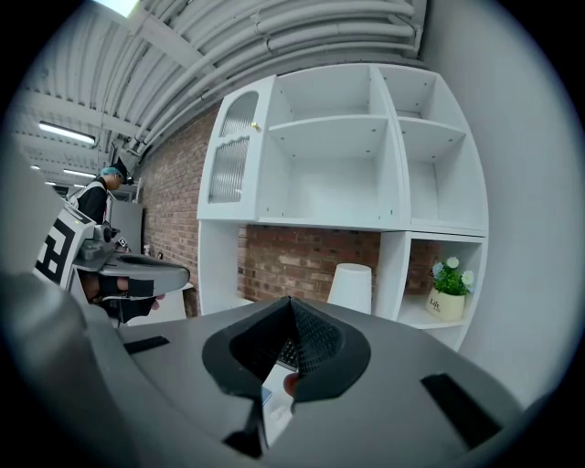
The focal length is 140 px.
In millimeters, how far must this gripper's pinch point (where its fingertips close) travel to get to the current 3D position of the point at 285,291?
659

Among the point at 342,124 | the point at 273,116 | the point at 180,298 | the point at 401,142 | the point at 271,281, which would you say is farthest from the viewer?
the point at 180,298

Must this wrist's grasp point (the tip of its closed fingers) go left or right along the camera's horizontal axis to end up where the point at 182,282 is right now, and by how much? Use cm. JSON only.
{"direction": "left", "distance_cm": 12.8}

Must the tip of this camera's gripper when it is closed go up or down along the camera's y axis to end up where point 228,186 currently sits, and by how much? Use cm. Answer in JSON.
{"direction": "up", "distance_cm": 21.2}

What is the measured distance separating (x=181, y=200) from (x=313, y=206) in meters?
1.266

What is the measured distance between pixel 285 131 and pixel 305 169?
22.1cm

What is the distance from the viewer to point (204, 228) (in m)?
0.525

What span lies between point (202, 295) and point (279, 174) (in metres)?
0.620

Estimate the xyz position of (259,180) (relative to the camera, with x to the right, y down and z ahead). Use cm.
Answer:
(-10.4, -16.0, 40.8)

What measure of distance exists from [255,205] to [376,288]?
0.529m

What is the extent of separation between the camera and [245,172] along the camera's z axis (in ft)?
1.356

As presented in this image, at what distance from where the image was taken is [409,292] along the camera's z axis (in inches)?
19.43

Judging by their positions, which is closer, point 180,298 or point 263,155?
point 263,155

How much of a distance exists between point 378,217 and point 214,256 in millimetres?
709

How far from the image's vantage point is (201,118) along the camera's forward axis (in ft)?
3.571

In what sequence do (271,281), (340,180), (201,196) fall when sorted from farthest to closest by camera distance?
1. (271,281)
2. (340,180)
3. (201,196)

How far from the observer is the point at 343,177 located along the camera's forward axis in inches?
21.84

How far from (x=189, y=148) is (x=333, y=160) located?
57.53 inches

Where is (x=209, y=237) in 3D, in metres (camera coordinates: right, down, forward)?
(-0.364, 0.023, 0.556)

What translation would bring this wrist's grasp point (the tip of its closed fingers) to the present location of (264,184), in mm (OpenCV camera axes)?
(-85, -211, 331)

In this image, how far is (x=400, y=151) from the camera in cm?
27.9

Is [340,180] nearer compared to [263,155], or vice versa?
[263,155]

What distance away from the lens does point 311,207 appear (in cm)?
59.8

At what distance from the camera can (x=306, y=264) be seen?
674 millimetres

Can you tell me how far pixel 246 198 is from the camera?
0.409m

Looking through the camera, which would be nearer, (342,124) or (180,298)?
(342,124)

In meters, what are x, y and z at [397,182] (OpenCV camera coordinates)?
(0.269, -0.128, 0.295)
